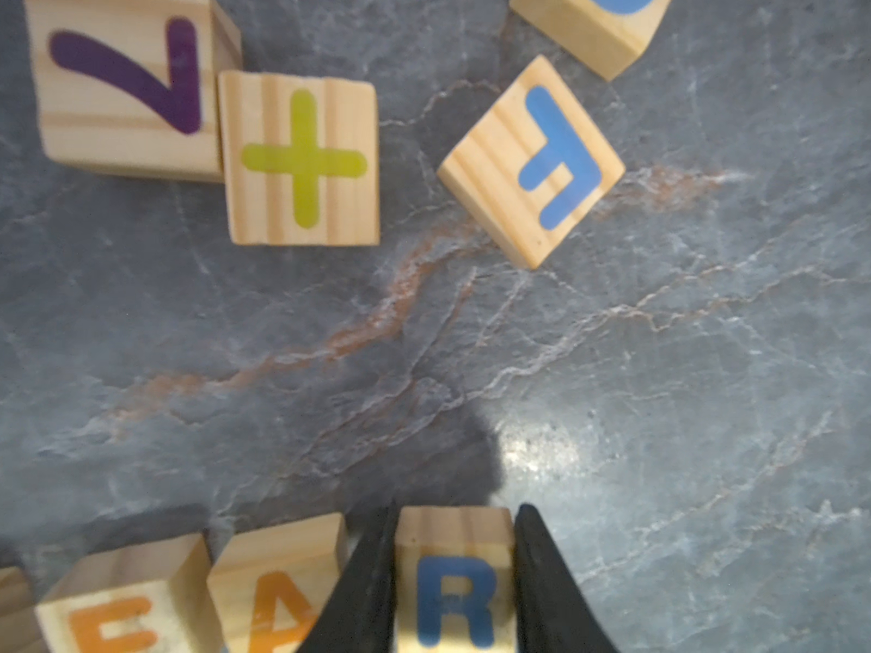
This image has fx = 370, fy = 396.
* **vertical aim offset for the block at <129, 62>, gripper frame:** Up by 97 mm.
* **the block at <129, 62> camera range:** 65 mm.
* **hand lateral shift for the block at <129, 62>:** Left by 56 mm.
